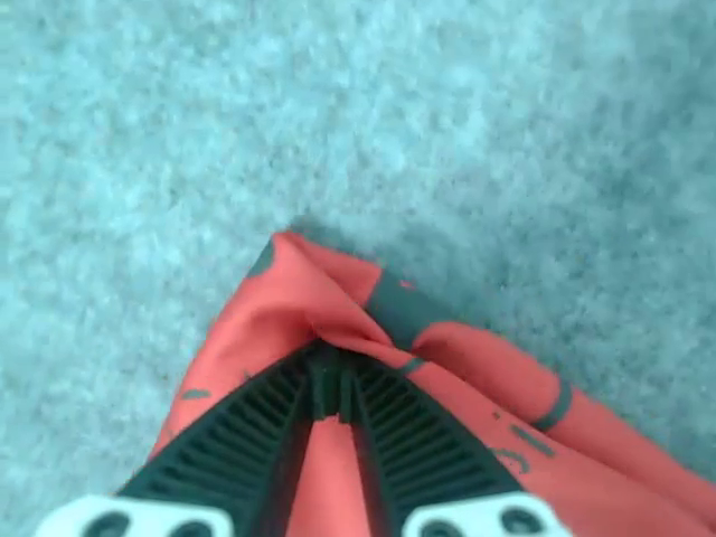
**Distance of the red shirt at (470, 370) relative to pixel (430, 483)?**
6.4cm

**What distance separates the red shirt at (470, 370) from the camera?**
14.7cm

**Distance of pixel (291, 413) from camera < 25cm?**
yes

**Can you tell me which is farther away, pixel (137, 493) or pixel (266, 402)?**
pixel (266, 402)

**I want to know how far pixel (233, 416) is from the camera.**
9.8cm

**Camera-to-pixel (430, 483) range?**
8.7cm

